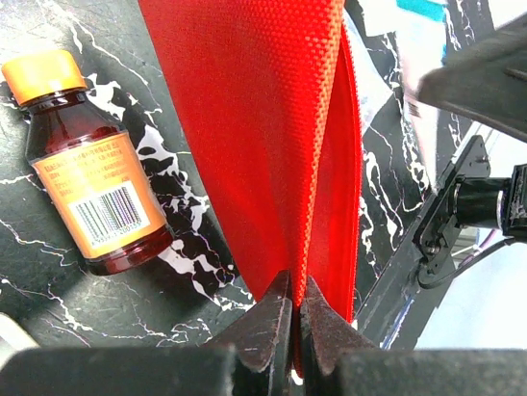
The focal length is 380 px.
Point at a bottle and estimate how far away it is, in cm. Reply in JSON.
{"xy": [80, 151], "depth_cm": 15.9}
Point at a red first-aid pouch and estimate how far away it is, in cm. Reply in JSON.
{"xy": [260, 76], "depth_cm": 10.1}
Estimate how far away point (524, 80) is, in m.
0.150
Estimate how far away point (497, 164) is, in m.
0.571
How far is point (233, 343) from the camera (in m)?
0.079
